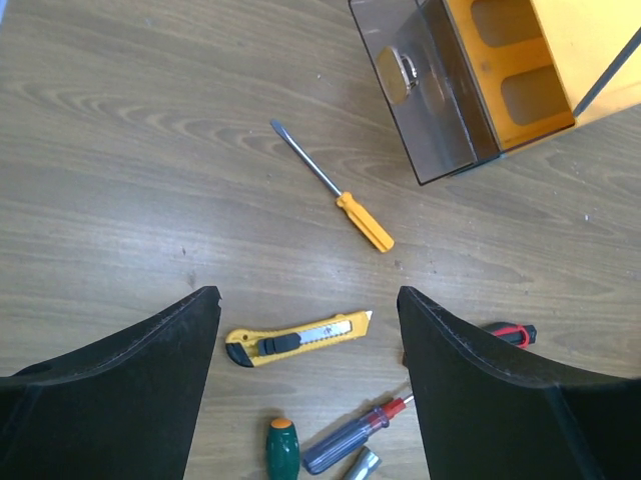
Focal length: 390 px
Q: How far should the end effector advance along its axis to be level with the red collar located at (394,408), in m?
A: Measured along the approach axis, the fingertips are short of the red collar located at (394,408) by 0.032 metres.
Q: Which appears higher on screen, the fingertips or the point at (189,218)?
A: The point at (189,218) is higher in the camera image.
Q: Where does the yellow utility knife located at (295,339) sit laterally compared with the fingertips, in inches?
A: The side offset from the fingertips to the yellow utility knife located at (295,339) works out to 0.7 inches left.
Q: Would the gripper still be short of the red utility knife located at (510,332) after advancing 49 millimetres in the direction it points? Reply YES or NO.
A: YES
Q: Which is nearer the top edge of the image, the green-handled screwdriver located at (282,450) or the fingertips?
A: The fingertips are closer to the top edge than the green-handled screwdriver located at (282,450).
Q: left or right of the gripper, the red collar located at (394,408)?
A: Relative to the end effector, the red collar located at (394,408) falls on the right.
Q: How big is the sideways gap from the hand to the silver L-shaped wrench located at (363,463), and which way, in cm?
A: I need to move sideways to line up with the silver L-shaped wrench located at (363,463), and the move is 4.2 centimetres right.
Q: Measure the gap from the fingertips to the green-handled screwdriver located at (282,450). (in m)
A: Right now, the green-handled screwdriver located at (282,450) is 0.215 metres from the gripper tips.
